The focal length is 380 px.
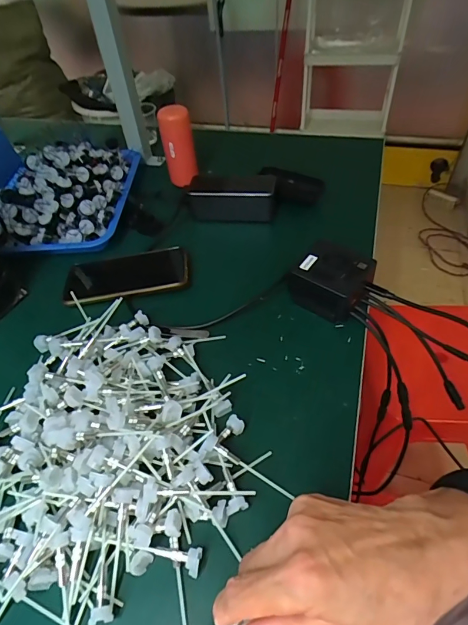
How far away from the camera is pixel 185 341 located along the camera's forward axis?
0.435 m

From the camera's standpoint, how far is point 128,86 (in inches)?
25.10

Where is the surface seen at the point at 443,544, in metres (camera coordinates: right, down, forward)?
(0.115, 0.127, 0.211)

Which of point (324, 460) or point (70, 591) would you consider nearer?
point (70, 591)

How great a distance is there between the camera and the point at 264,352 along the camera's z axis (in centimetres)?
42.8

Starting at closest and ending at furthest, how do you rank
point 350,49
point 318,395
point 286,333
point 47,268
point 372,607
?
point 372,607 → point 318,395 → point 286,333 → point 47,268 → point 350,49

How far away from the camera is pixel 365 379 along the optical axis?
66.9cm

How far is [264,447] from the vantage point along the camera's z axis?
35.5 centimetres

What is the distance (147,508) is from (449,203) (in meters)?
2.250

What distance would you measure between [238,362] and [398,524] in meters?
0.228

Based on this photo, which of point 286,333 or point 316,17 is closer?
point 286,333

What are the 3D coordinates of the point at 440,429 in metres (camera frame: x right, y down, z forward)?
(0.358, 0.203, 0.665)

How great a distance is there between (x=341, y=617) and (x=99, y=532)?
7.72 inches

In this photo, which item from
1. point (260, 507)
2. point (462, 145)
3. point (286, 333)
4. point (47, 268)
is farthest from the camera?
point (462, 145)

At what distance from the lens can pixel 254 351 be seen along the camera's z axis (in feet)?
1.405

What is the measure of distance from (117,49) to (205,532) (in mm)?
667

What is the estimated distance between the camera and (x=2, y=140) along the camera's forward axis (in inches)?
26.31

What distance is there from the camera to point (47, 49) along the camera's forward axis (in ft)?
6.539

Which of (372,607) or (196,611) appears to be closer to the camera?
(372,607)

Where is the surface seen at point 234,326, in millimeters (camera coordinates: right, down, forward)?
(1, 17, 453)

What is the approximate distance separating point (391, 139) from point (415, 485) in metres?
1.793

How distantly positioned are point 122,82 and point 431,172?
211.1 cm

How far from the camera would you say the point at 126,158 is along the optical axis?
0.699 meters
